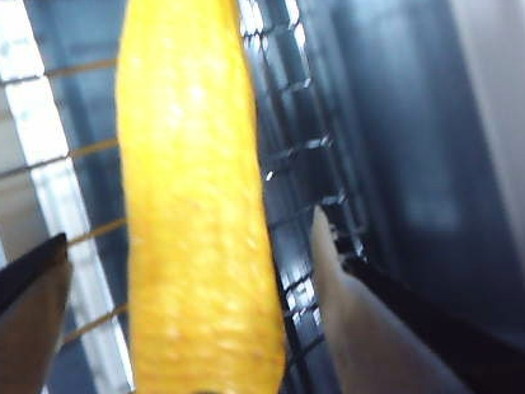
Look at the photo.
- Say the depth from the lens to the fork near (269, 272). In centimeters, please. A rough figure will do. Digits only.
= Not in the image.
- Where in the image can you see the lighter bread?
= No lighter bread in this image.
